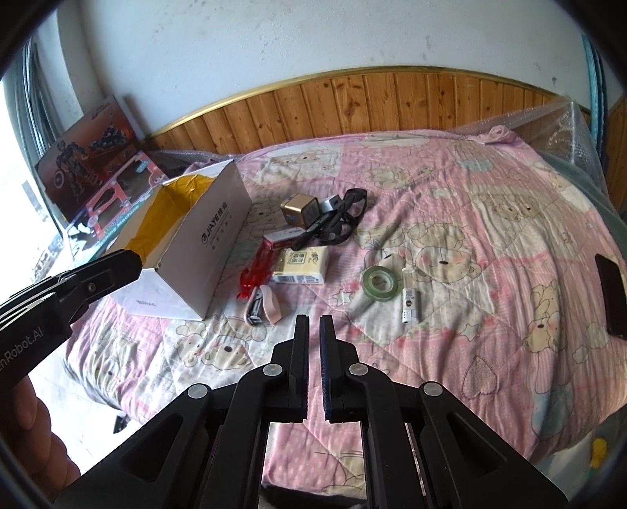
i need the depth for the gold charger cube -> 40.9 cm.
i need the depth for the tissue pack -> 34.0 cm.
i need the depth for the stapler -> 31.9 cm.
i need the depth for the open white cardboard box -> 37.3 cm.
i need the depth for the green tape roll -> 31.5 cm.
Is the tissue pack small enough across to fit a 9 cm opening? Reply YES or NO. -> YES.
